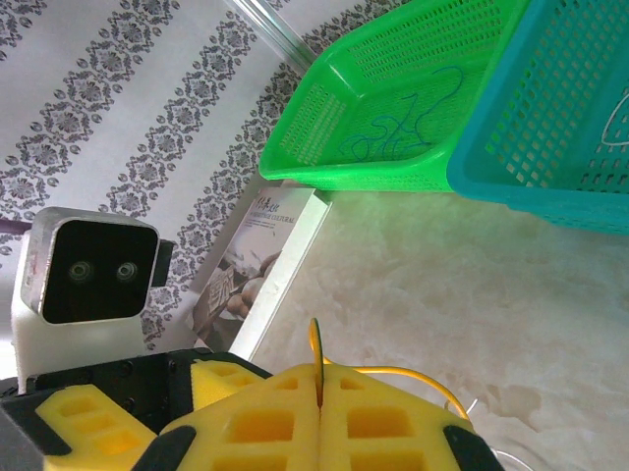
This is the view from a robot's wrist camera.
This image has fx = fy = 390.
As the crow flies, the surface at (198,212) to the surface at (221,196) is 5.5 centimetres.
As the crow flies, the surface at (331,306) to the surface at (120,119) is 46.3 centimetres.
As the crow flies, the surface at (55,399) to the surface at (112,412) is 2.0 centimetres.
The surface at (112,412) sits 11.8 centimetres from the camera.
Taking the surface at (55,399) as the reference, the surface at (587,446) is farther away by 12.3 centimetres.
